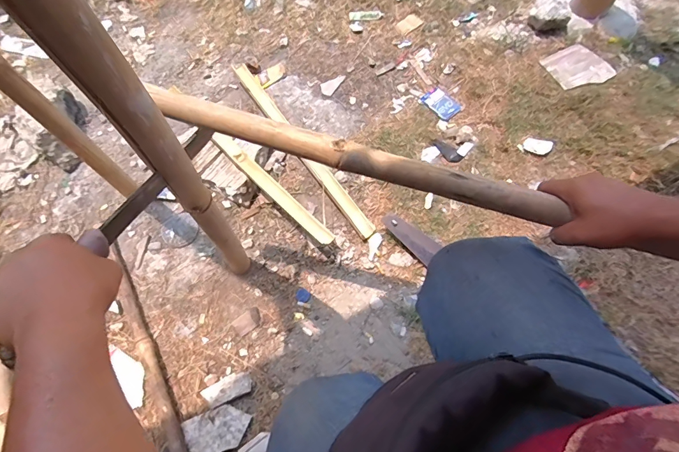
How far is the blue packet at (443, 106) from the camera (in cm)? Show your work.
Endpoints: (426, 93), (454, 116)
True size ≈ 10.8 cm
Apparent size = √((454 − 426)² + (116 − 93)²) = 36 px
Focal length ≈ 380 px
Depth = focal length × true size ÷ apparent size = 380 × 10.8 ÷ 36 = 114.0 cm
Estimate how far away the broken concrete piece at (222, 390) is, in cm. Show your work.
Endpoints: (204, 399), (251, 378)
True size ≈ 10.9 cm
Apparent size = √((251 − 204)² + (399 − 378)²) = 51 px
Depth = focal length × true size ÷ apparent size = 380 × 10.9 ÷ 51 = 81.2 cm
